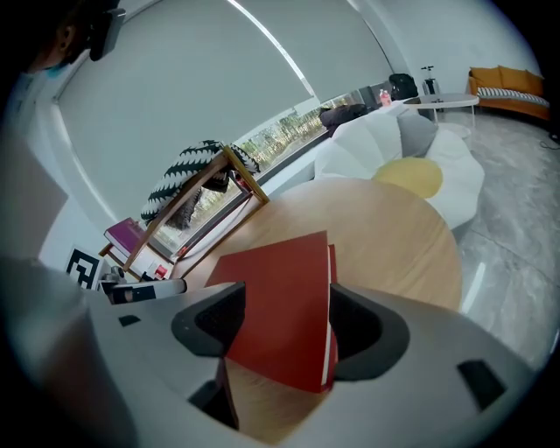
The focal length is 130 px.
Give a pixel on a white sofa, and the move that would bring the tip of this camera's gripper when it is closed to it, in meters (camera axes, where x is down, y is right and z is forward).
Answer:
(374, 140), offset (-0.530, 0.546, 0.523)

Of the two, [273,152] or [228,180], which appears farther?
[273,152]

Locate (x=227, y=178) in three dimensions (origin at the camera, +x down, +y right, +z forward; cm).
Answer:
(-22.7, -31.1, 67.7)

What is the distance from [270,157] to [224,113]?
0.495 metres

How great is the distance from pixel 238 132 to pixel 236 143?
0.074 m

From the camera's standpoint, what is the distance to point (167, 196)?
1.004 feet

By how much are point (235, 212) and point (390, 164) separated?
931 millimetres

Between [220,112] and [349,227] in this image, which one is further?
[220,112]

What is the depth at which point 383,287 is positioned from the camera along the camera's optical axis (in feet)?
0.366

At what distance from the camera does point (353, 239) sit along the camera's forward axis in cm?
17.8

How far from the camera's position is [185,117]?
579 mm

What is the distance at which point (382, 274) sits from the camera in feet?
0.399

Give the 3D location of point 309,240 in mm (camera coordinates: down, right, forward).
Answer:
(29, 35, 186)

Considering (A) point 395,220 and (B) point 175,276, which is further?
(B) point 175,276

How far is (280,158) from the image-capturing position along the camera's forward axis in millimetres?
1052

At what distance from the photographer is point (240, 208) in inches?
27.96

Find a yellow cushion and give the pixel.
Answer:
(410, 178)

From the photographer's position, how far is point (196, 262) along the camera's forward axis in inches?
17.66

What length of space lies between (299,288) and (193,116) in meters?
1.032

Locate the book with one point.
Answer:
(280, 298)
